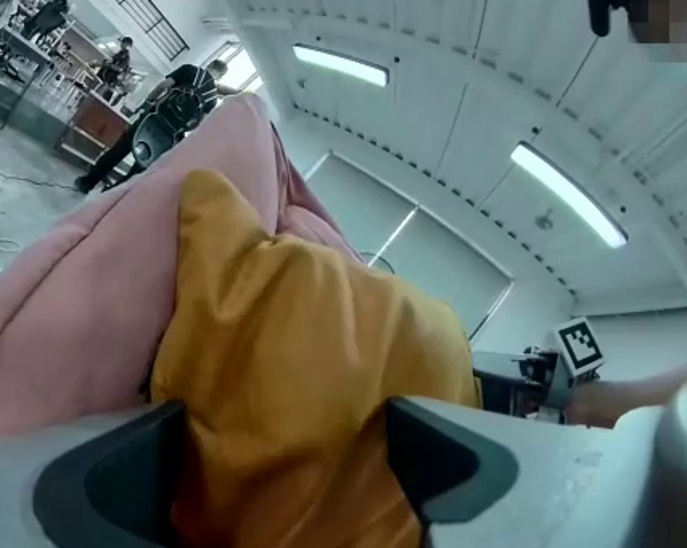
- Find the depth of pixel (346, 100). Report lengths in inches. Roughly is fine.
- Close to 123 inches.
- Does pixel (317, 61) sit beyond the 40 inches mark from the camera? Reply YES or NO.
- YES
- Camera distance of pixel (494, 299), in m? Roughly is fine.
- It's about 3.35 meters away.
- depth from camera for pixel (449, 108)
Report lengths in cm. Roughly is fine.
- Roughly 223 centimeters.
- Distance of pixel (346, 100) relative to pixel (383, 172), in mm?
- Roughly 1214 millimeters.
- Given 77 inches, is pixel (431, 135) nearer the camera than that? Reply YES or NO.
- NO
